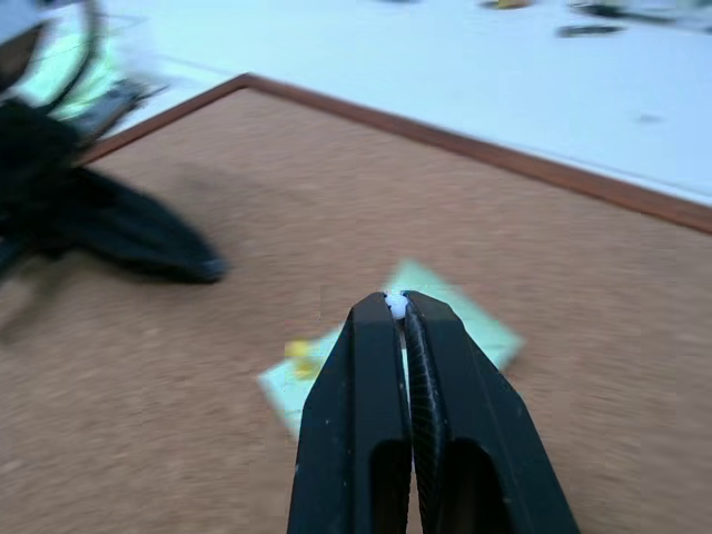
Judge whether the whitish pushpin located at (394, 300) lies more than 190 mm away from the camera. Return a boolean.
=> False
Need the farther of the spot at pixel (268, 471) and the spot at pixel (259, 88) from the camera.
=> The spot at pixel (259, 88).
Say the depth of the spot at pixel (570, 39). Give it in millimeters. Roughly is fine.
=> 382 mm.
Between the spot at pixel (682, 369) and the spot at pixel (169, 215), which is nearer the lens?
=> The spot at pixel (682, 369).
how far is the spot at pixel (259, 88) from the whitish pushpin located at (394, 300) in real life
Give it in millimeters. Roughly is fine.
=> 294 mm.
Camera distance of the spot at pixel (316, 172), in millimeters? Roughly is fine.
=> 247 mm.
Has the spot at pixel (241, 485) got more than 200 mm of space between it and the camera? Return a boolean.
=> False
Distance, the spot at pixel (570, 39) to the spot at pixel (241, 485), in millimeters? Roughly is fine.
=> 431 mm.
